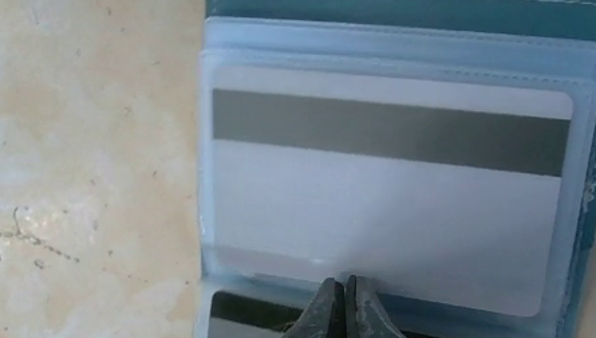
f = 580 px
How far off is the point at [488, 144] from whoever took this picture, in metres?
Answer: 0.130 m.
How far from the camera would you say the point at [176, 15] is, in metres?
Answer: 0.166 m.
The point at [272, 279] closer than 0.09 m to the lens?
Answer: Nope.
